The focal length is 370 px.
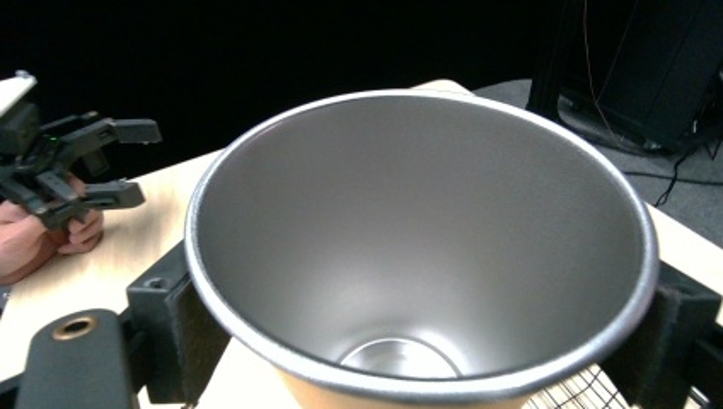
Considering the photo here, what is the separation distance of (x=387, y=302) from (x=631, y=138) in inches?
67.44

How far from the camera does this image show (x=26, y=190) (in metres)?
0.30

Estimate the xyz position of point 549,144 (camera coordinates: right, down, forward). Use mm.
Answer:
(46, -15, 89)

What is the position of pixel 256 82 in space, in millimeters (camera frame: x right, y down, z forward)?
(-289, -338, 1026)

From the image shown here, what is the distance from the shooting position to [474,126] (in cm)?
10.1

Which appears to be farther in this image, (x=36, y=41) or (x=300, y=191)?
(x=36, y=41)

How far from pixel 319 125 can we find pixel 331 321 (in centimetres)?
6.9

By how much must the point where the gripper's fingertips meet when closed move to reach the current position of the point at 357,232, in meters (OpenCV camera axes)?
(-0.010, 0.003, 0.014)

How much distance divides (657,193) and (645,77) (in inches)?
16.47

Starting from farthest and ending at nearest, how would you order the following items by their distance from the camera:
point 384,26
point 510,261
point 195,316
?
point 384,26
point 510,261
point 195,316

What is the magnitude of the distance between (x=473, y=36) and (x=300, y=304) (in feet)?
4.83

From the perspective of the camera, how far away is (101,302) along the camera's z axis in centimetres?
34.6

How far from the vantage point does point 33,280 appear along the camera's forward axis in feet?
1.24

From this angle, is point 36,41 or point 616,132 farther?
point 616,132

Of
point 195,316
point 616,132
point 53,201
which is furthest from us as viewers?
point 616,132

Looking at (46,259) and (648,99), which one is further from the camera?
(648,99)

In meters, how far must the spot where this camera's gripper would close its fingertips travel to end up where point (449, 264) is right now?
0.03

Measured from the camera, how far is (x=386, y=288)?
0.14 meters

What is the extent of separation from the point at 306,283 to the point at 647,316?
0.278 ft

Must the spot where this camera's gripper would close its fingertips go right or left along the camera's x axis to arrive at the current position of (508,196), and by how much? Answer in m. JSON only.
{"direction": "right", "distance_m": 0.031}

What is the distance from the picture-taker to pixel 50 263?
394 millimetres

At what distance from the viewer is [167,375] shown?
0.07 meters

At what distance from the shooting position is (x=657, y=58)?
126.6 cm

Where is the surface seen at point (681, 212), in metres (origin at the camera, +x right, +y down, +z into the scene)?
(1.060, 0.026, 1.217)

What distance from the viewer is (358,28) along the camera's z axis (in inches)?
43.39

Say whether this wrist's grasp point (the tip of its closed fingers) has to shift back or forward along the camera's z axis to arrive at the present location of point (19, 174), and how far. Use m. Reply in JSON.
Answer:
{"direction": "forward", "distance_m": 0.194}

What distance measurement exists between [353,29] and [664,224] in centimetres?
97.5
